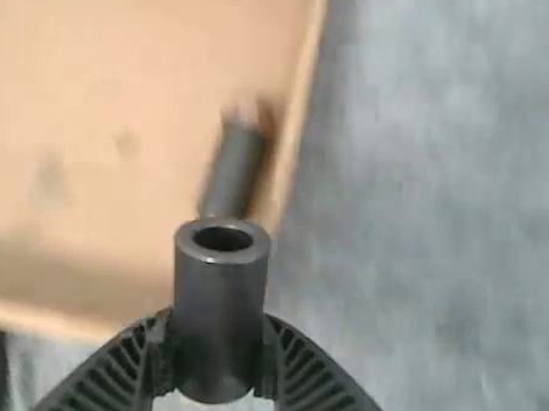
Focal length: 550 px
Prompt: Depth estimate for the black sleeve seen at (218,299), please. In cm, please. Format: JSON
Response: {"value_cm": 10.5}

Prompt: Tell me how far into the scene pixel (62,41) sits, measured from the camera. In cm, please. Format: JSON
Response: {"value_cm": 23.9}

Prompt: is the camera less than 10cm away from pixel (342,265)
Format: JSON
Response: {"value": false}

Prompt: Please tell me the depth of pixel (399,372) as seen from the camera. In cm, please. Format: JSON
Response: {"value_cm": 19.3}

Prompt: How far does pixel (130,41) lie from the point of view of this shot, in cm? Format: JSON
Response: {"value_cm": 23.9}

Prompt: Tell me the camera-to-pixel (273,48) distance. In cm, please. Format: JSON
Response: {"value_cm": 23.8}

